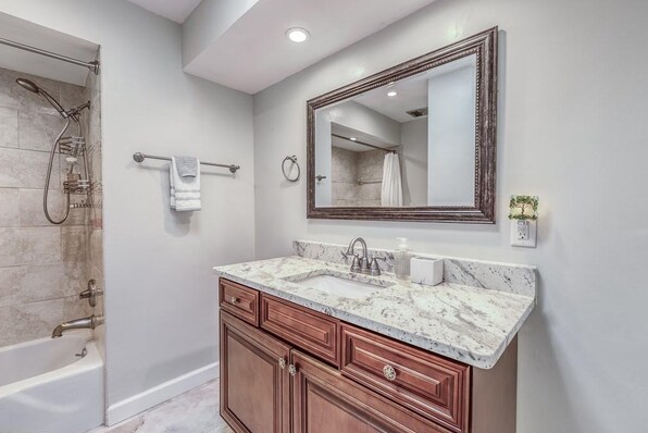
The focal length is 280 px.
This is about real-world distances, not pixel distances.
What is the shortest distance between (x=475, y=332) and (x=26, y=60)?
113 inches

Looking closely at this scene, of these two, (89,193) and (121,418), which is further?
(89,193)

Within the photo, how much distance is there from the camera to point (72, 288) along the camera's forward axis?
2.19 meters

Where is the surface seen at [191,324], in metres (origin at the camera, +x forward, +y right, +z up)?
(1.96, -0.93, -0.76)

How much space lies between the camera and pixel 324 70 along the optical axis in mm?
1758

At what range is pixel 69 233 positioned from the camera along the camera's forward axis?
2183mm

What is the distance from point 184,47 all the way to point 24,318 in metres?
2.22

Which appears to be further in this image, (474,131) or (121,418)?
(121,418)

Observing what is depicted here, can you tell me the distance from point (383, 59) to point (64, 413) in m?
2.54

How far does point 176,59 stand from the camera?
6.12 feet

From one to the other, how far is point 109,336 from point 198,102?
1.58 meters

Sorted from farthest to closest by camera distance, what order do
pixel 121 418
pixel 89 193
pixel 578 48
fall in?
pixel 89 193, pixel 121 418, pixel 578 48

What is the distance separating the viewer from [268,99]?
2.16 meters

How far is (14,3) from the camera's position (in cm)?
133

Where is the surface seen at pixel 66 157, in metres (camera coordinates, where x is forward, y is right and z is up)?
(2.14, -1.97, 0.45)

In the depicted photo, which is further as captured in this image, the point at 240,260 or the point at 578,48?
the point at 240,260

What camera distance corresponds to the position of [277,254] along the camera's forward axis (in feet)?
6.92

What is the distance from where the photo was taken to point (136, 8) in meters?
1.69

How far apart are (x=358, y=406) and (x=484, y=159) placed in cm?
102

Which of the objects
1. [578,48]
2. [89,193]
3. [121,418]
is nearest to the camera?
[578,48]

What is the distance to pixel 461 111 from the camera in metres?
1.21

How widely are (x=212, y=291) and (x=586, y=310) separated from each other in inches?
81.3

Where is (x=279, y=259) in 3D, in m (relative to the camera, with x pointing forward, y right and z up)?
(1.84, -0.29, -0.28)
